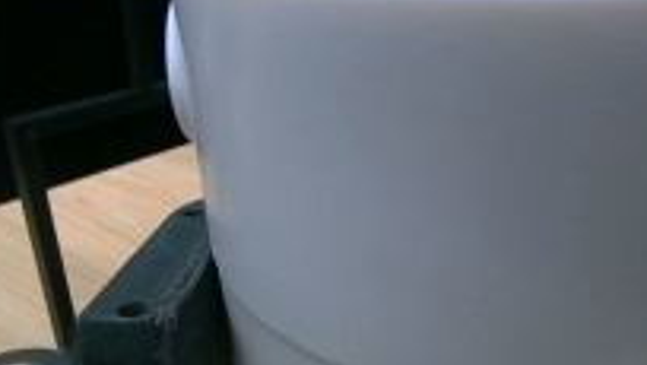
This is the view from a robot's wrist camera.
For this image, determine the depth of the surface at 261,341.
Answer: The z-distance from the camera to the surface at 261,341 is 2.8 in.
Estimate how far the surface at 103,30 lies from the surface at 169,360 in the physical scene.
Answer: The segment joining the surface at 169,360 and the surface at 103,30 has a length of 47.1 in.
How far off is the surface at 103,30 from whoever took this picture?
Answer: From the lens, the surface at 103,30 is about 46.7 in away.
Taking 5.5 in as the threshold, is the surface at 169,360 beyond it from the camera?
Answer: no
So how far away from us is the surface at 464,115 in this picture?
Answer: Relative to the camera, the surface at 464,115 sits at a depth of 1.9 in.
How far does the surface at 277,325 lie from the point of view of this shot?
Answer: Relative to the camera, the surface at 277,325 sits at a depth of 2.6 in.
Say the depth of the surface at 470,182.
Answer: The depth of the surface at 470,182 is 2.0 in.
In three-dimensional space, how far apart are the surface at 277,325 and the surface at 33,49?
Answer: As the crow flies, the surface at 277,325 to the surface at 33,49 is 45.8 in.
